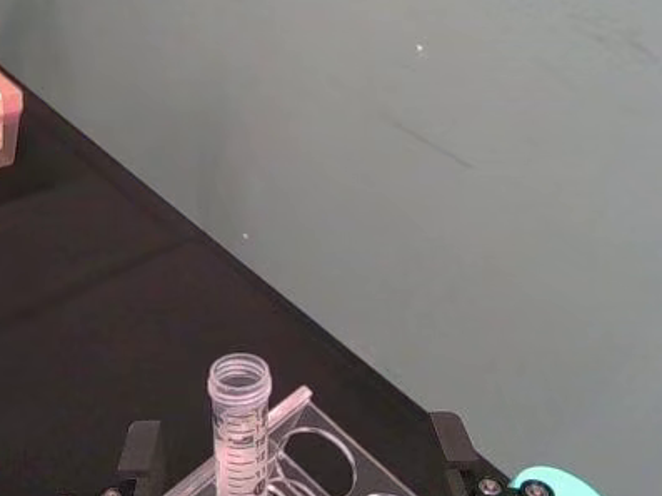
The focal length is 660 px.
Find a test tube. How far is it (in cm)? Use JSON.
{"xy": [237, 445], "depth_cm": 19.4}
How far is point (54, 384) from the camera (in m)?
0.313
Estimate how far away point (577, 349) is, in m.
0.664
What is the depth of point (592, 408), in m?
0.673
